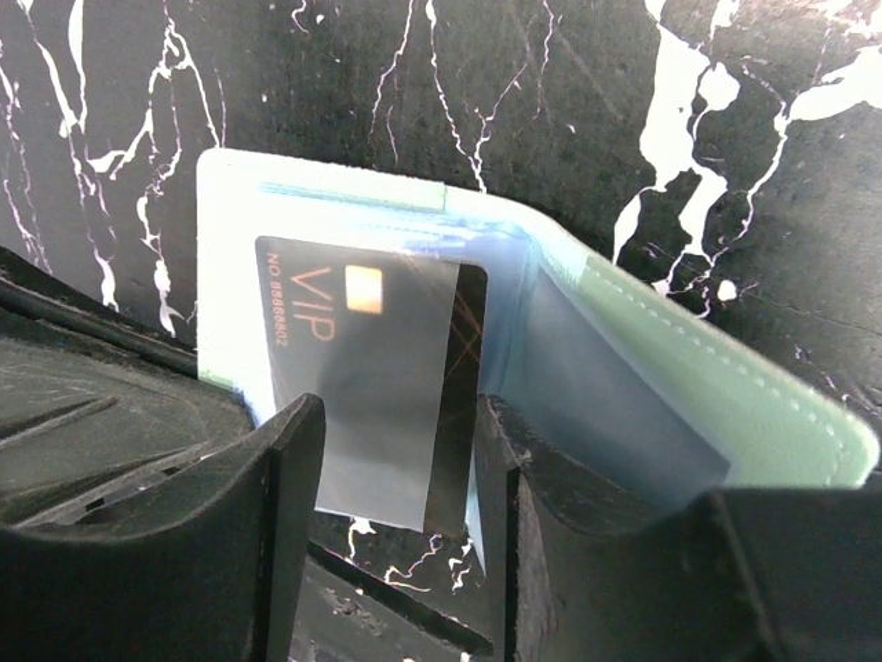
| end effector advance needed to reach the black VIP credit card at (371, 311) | 0.012 meters |
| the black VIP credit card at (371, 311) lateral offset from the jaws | 0.005 meters left |
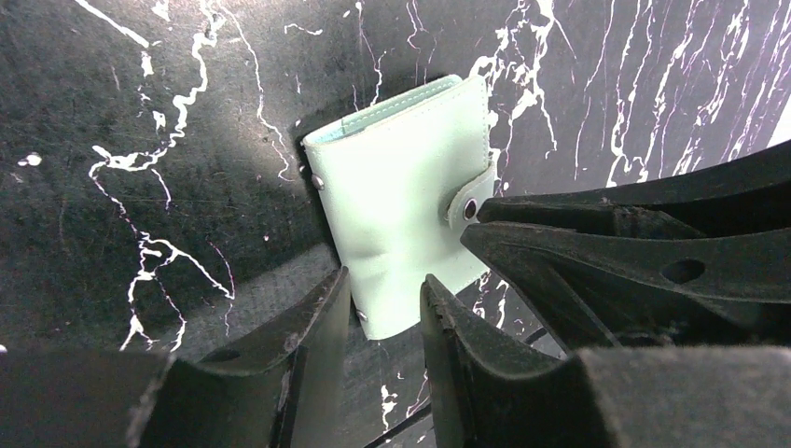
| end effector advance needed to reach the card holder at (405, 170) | 0.032 meters |
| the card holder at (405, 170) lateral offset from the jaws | 0.009 meters right |
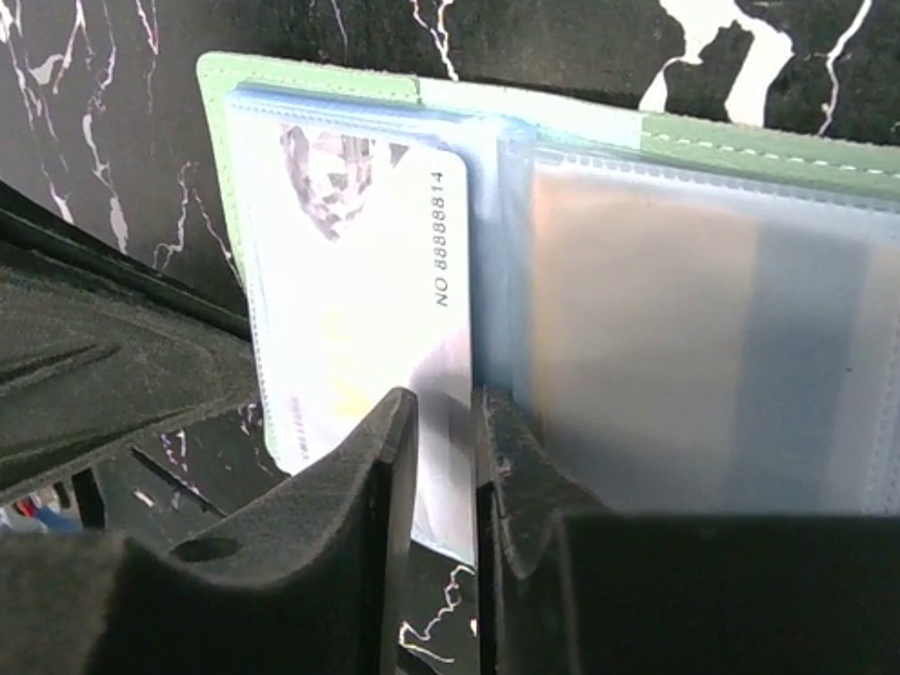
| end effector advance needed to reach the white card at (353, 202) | 0.027 meters |
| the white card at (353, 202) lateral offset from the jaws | 0.015 meters left |
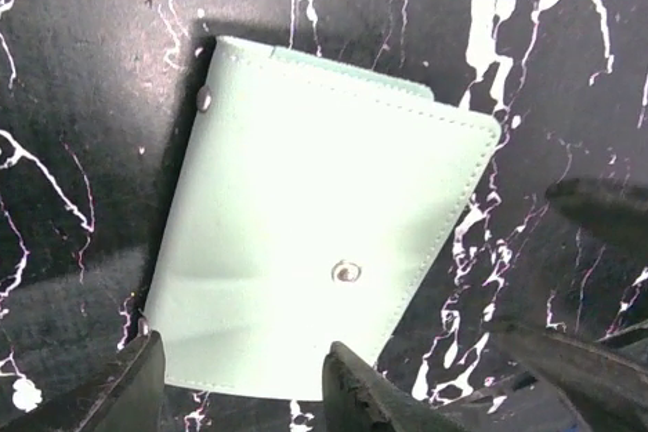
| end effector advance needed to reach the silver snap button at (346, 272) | 0.030 meters |
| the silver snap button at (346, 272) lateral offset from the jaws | 0.031 meters right |
